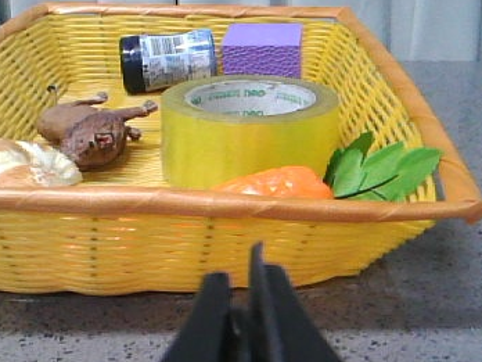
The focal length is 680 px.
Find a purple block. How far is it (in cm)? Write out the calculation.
Pixel: (259, 47)
Edges: (222, 49), (301, 49)
Span in the image = 301 - 222 = 79 px
True span ~ 5.9 cm
Distance from the camera = focal length * true span / span in the image = 680 * 5.9 / 79 = 50.8 cm
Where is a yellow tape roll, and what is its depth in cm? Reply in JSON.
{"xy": [248, 128], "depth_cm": 37.4}
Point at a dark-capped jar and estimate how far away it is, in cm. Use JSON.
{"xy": [165, 60], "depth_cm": 57.2}
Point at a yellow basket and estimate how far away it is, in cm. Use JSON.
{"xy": [139, 233], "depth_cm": 27.1}
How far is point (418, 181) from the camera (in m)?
0.31
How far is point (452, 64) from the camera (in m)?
0.75
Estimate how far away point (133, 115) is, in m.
0.46
